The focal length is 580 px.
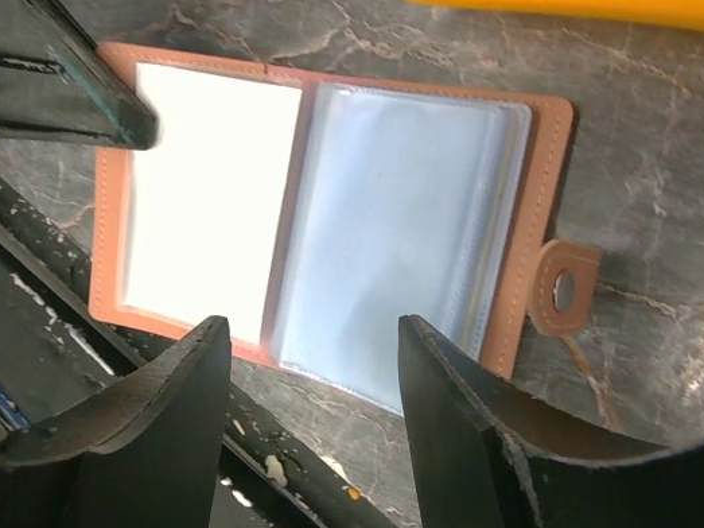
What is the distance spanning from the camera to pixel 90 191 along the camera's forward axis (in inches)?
9.90

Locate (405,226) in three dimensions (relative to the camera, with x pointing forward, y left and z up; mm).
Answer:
(179, -16, 11)

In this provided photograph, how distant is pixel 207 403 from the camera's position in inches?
4.49

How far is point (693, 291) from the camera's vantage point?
0.156 metres

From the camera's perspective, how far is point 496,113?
166 mm

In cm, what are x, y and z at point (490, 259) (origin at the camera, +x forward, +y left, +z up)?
(17.0, -4.0, 0.1)

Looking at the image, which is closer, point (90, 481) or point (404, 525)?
point (90, 481)

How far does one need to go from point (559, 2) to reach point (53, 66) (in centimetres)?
15.3

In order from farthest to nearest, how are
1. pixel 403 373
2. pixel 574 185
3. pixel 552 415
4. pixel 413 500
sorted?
pixel 413 500
pixel 574 185
pixel 403 373
pixel 552 415

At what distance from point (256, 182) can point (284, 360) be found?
0.062m

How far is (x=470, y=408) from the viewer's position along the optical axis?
87 mm

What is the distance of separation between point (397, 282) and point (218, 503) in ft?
0.395

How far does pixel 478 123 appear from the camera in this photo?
168mm

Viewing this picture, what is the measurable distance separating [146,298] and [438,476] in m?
0.159

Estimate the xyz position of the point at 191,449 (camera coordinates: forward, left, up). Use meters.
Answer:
(0.100, 0.028, -0.032)

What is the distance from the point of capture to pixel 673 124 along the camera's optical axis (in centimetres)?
15.6

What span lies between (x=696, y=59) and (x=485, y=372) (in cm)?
10.8

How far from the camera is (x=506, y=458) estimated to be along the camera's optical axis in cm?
6.6

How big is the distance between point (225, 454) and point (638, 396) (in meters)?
0.155

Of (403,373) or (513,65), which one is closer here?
(403,373)

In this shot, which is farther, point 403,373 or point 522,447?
point 403,373

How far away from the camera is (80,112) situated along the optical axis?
19.1 cm

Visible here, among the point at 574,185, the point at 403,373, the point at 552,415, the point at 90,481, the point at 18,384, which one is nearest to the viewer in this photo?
the point at 90,481
